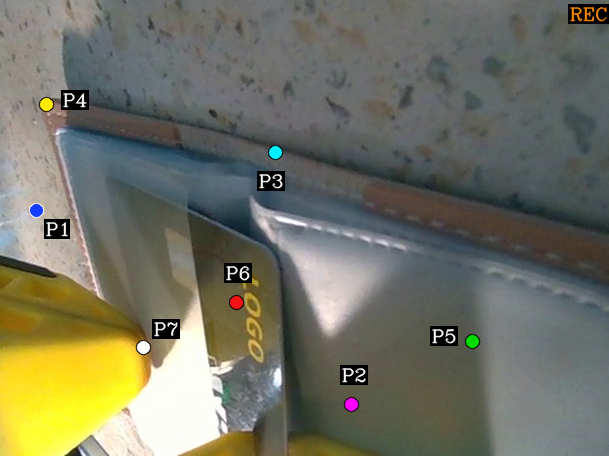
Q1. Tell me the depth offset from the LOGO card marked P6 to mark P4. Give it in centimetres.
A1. approximately 5.1 centimeters

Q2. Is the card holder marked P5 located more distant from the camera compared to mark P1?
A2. no

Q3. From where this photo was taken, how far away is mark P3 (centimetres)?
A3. approximately 7.7 centimeters

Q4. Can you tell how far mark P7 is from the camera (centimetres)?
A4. approximately 11.7 centimeters

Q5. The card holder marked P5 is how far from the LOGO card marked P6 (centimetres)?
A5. approximately 4.0 centimeters

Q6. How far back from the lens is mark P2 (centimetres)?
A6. approximately 7.7 centimeters

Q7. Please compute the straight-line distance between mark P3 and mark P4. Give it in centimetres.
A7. approximately 9.0 centimeters

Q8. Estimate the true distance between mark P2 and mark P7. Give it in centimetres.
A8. approximately 6.0 centimeters

